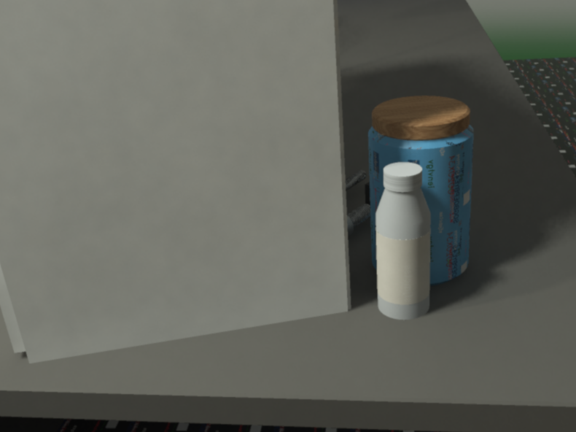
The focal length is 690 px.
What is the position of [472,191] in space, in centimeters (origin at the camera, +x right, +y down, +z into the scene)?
(21.3, -2.8, 79.5)

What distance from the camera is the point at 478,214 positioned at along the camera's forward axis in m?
0.740

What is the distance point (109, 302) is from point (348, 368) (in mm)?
196

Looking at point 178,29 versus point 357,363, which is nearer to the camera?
point 178,29

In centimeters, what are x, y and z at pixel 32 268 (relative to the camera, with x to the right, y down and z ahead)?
(-19.5, 4.0, 52.6)

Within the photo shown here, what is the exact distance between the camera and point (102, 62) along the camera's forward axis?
18.60 inches

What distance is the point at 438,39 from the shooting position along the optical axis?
154.0 centimetres

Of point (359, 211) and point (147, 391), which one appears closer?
point (147, 391)

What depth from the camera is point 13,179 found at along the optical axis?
49.6cm

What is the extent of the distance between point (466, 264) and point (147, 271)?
0.939 feet

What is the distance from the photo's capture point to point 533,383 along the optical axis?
0.492 metres

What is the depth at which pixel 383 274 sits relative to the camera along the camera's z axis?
0.567 meters

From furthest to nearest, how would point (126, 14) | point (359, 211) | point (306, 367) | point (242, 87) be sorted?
point (359, 211) > point (306, 367) > point (242, 87) > point (126, 14)

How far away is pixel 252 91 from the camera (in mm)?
499

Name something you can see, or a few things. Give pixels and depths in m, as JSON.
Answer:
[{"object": "bottle", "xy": [403, 244], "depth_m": 0.544}, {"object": "jar", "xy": [442, 163], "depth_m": 0.564}]

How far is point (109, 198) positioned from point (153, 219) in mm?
36

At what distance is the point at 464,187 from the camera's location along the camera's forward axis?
0.586m

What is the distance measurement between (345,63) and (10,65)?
101.5 centimetres
